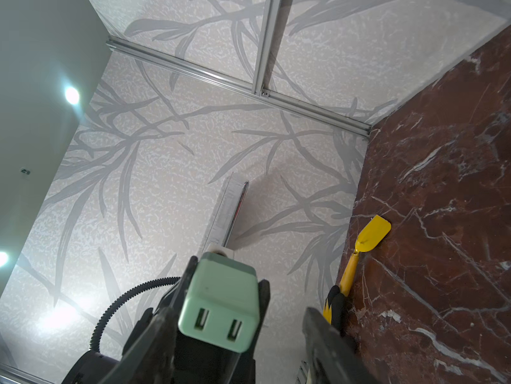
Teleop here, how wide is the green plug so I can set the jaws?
Around 4.0 centimeters
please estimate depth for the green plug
Around 11.3 centimeters
